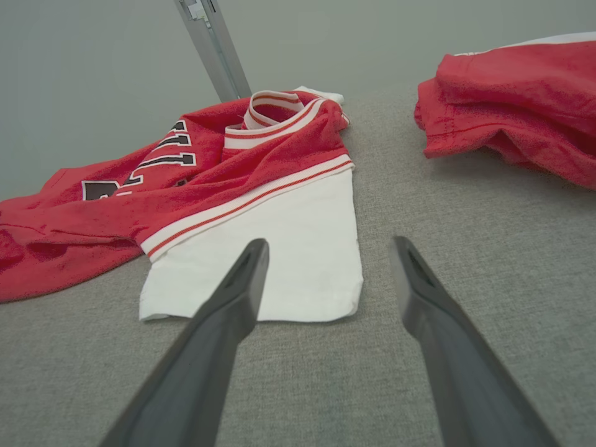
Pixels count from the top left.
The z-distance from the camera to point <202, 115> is 282 millimeters.
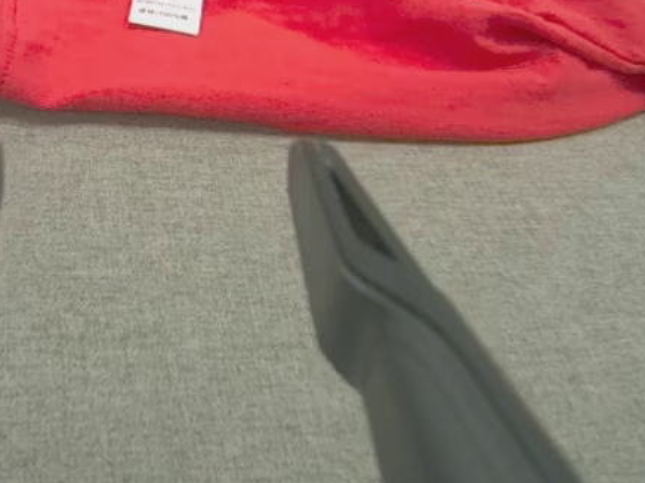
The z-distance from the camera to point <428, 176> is 247 millimeters.
